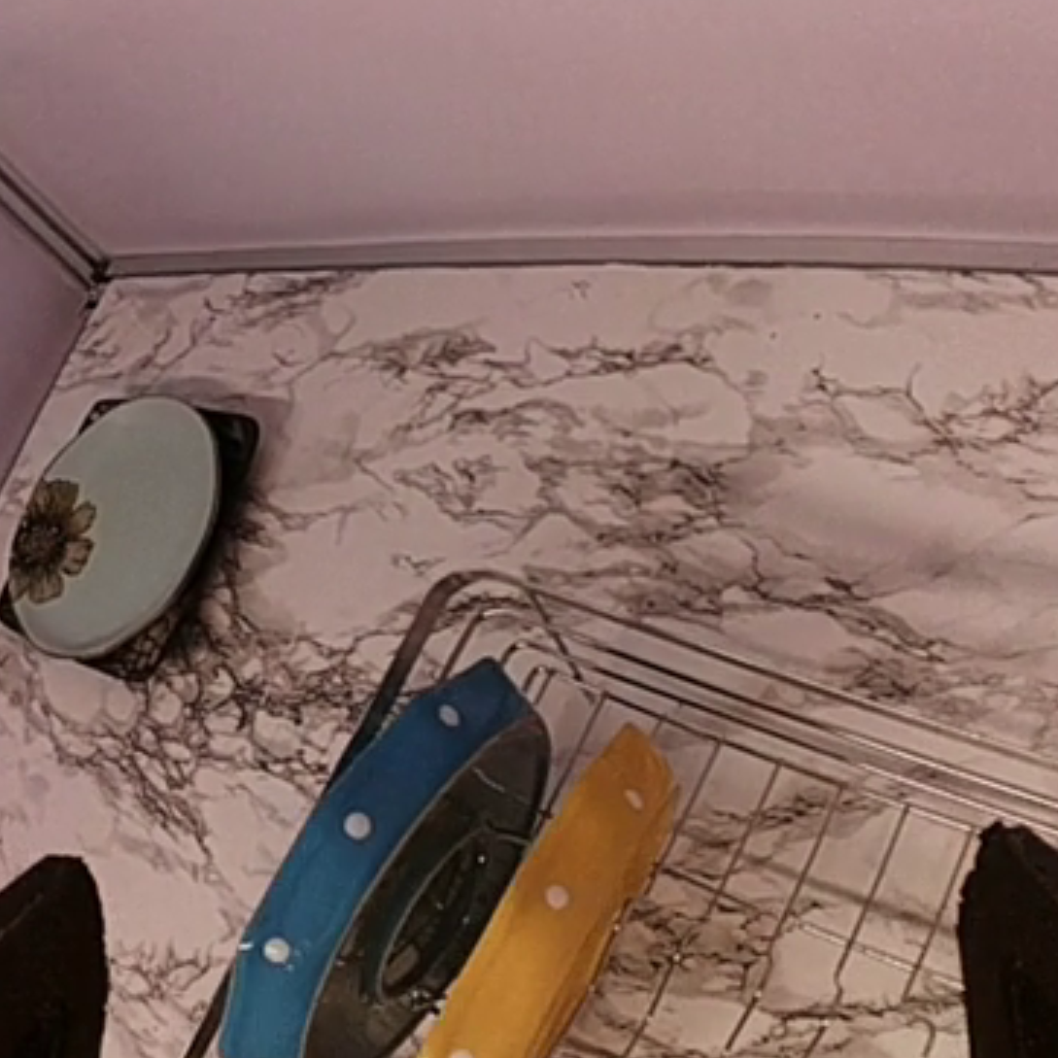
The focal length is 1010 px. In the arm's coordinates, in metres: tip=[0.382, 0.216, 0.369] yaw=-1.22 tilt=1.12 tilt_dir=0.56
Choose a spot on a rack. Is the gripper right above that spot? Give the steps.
Rack: at (782, 974)
Spot straight below the gripper: (850, 985)
Error right in the image ≈ -0.029 m
Error up in the image ≈ 0.008 m
Image right, in the arm's axes = (cos(yaw), sin(yaw)) = (cos(-1.22), sin(-1.22)) = (0.344, -0.939)
Image up, in the arm's axes = (-sin(yaw), cos(yaw)) = (0.939, 0.344)
Move = error right × image right + error up × image up = -0.029 × (0.344, -0.939) + 0.008 × (0.939, 0.344) = (-0.002, 0.030) m
Target = tip + move = (0.382, 0.216) + (-0.002, 0.030) = (0.380, 0.246) m
Distance to move = √((-0.002)² + 0.030²) = 0.030 m
Lined up (within 0.02 m)? 0.030 ≥ 0.02, so no
